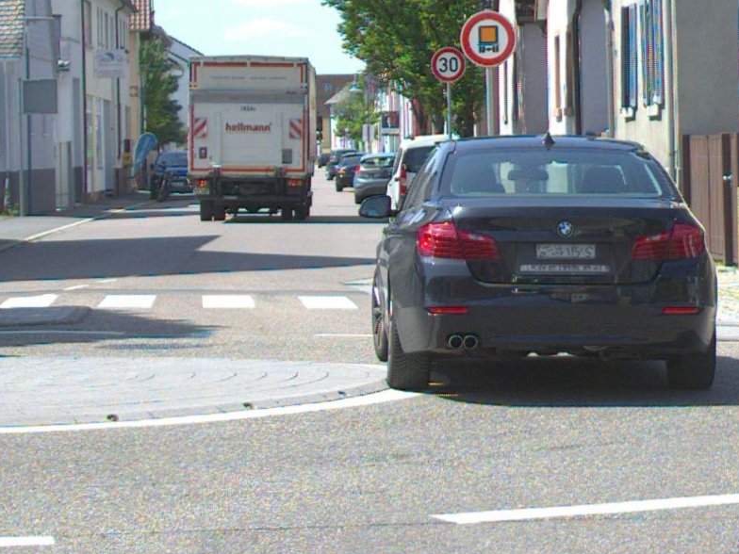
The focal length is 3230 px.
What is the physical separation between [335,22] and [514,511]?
56459 mm

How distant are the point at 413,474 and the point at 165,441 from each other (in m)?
1.82

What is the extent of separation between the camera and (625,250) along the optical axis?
17.3m

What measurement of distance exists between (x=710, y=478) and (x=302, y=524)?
2390 millimetres

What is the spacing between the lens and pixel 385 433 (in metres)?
16.3

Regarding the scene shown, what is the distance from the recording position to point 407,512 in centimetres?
1306

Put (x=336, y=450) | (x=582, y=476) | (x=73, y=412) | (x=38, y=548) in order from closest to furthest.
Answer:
(x=38, y=548) → (x=582, y=476) → (x=336, y=450) → (x=73, y=412)

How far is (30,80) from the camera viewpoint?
79.3 meters

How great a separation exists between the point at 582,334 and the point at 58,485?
4062 millimetres

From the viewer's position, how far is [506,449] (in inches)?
608

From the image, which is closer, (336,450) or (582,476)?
(582,476)

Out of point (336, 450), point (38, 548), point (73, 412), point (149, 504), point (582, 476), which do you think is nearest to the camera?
point (38, 548)

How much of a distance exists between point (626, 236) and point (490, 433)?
163 cm

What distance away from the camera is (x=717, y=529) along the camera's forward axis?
491 inches

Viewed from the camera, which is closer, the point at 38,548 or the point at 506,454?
the point at 38,548

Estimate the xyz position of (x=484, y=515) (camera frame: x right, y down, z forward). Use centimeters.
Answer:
(46, 95, 1292)

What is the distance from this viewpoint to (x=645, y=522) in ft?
41.8

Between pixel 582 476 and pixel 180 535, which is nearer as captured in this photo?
pixel 180 535

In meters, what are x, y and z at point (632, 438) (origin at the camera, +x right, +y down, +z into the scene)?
(1.29, 0.79, 15.88)

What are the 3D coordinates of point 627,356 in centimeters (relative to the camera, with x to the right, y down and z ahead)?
(139, 43, 1736)

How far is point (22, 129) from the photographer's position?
79495mm

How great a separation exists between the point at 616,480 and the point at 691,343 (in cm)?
333

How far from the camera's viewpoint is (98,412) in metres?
17.0
